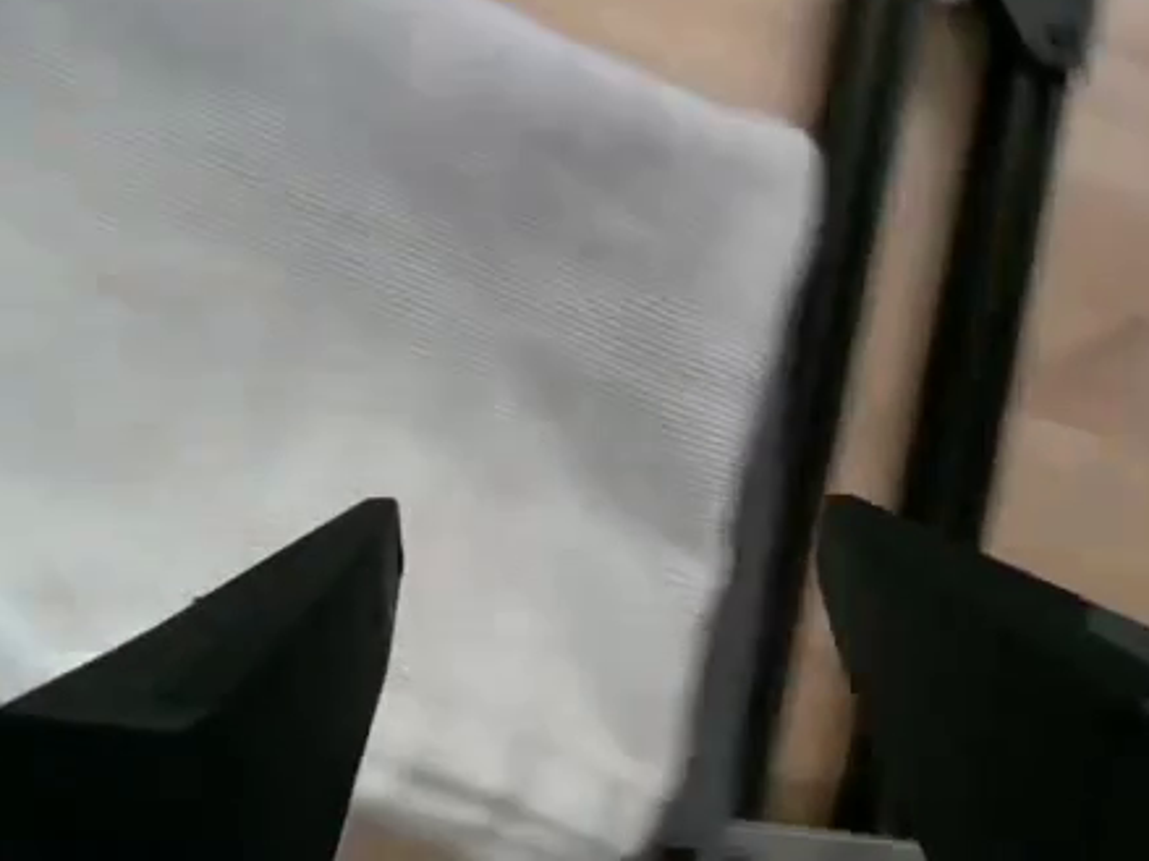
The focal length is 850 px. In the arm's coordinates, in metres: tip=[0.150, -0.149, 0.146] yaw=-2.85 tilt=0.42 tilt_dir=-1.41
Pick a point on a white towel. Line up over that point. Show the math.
White towel: at (200, 312)
Spot straight below the gripper: (547, 488)
Gap right in the picture ~ -0.091 m
Gap up in the picture ~ 0.046 m
Picture right, in the arm's axes = (cos(yaw), sin(yaw)) = (cos(-2.85), sin(-2.85)) = (-0.958, -0.287)
Picture up, in the arm's axes = (-sin(yaw), cos(yaw)) = (0.287, -0.958)
Move = gap right * picture right + gap up * picture up = -0.091 * (-0.958, -0.287) + 0.046 * (0.287, -0.958) = (0.100, -0.018) m
New position = tip + move = (0.150, -0.149) + (0.100, -0.018) = (0.250, -0.167) m
Distance to move = sqrt(0.100**2 + (-0.018)**2) = 0.102 m
Lined up to begin with (within 0.02 m)? 0.102 >= 0.02, so no
